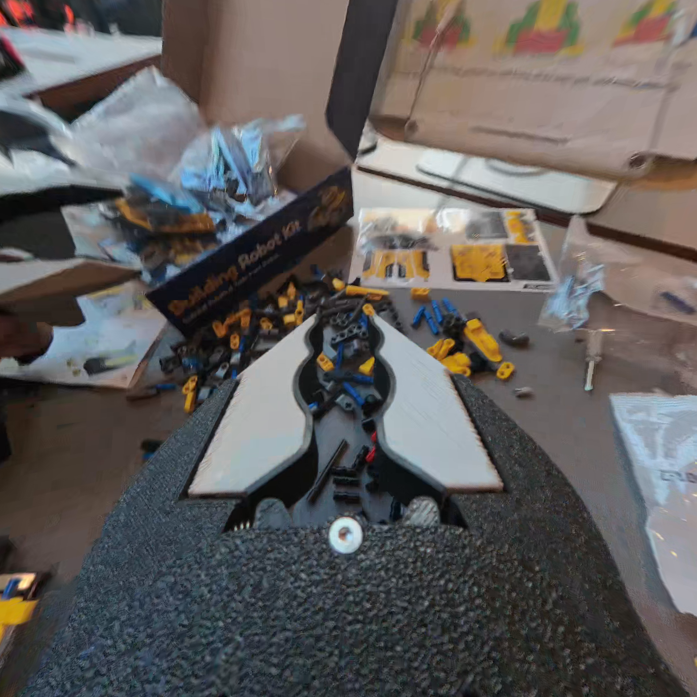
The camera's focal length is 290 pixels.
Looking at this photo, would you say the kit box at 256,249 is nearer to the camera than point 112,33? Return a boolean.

true

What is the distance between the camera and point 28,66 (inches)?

24.0 inches

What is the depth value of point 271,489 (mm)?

65 millimetres

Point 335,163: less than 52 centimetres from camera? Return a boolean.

true

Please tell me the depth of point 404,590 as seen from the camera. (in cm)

4.5 centimetres

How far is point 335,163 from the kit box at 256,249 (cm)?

13.9 centimetres

